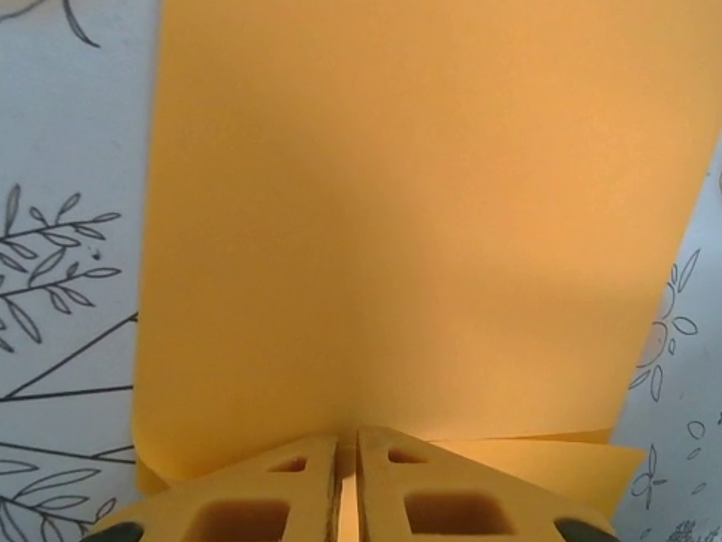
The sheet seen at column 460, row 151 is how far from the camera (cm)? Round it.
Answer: 9 centimeters.
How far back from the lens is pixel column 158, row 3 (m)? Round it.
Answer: 0.06 meters.
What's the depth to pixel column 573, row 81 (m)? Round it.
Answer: 0.09 meters.
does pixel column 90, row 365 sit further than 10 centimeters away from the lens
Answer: No.
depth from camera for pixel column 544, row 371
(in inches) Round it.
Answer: 5 inches.
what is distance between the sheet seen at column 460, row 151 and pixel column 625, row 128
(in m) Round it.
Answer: 0.04 meters.
